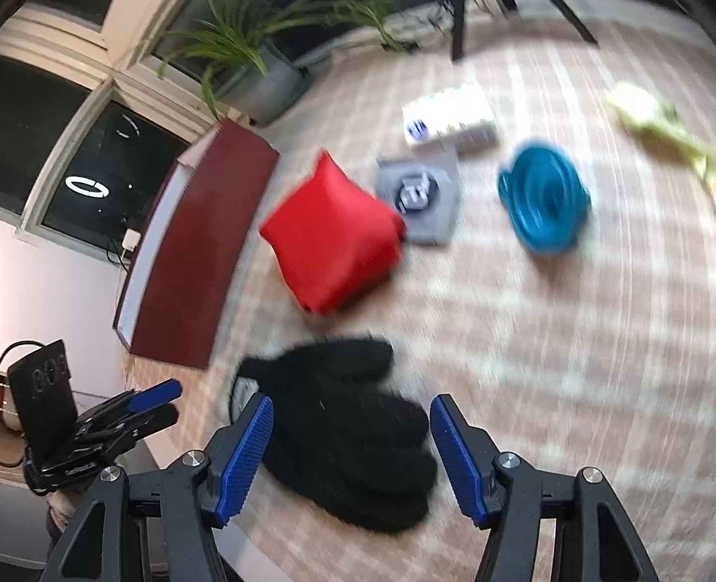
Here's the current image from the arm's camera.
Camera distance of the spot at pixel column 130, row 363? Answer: about 551 mm
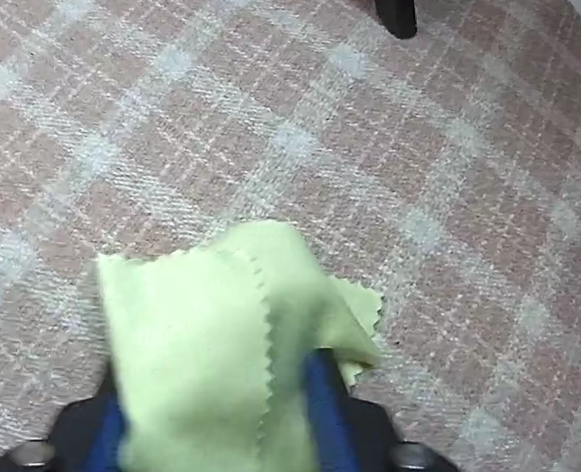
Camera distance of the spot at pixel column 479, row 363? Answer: about 144 mm
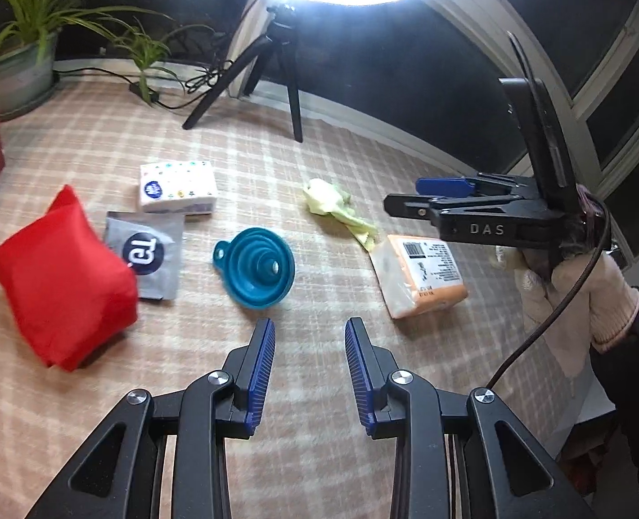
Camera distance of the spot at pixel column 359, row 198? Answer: about 388 mm
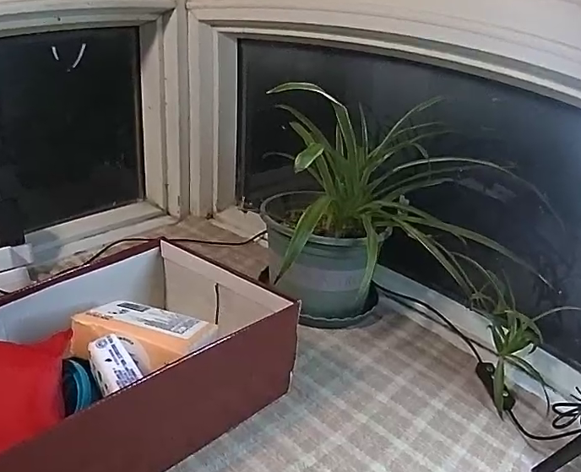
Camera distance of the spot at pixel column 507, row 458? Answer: about 465 mm
